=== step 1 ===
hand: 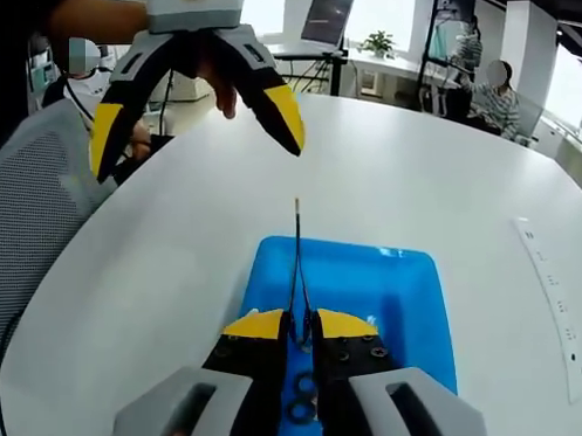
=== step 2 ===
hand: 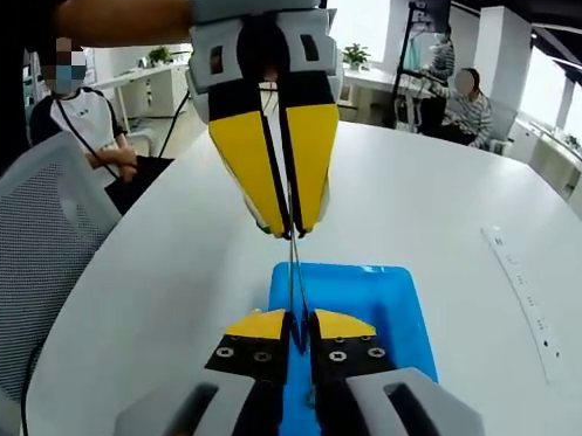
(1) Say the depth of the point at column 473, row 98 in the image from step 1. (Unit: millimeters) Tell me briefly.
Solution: About 1426 mm from the camera.
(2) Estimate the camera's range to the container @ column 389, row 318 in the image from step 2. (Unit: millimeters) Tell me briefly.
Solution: 213 mm from the camera.
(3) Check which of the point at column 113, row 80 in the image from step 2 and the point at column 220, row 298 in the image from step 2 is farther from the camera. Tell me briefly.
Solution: The point at column 113, row 80 in the image from step 2 is farther.
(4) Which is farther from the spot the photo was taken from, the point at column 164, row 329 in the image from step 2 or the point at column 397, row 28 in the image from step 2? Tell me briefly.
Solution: The point at column 397, row 28 in the image from step 2 is farther.
